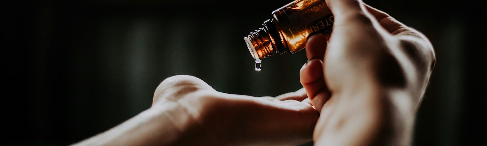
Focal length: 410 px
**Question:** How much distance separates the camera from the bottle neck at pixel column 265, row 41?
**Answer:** The bottle neck at pixel column 265, row 41 appears at a camera distance of 9.8 in.

